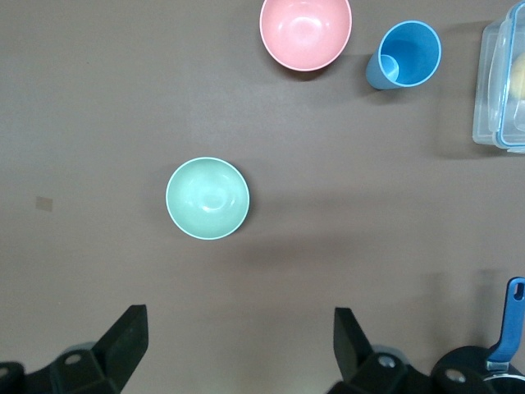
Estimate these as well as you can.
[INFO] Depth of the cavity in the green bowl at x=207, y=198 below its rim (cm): 4.1
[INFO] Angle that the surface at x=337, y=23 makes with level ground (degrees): 47
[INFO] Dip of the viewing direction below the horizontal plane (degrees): 80
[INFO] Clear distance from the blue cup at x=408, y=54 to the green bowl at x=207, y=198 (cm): 25.2
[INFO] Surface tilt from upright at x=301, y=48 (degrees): 83
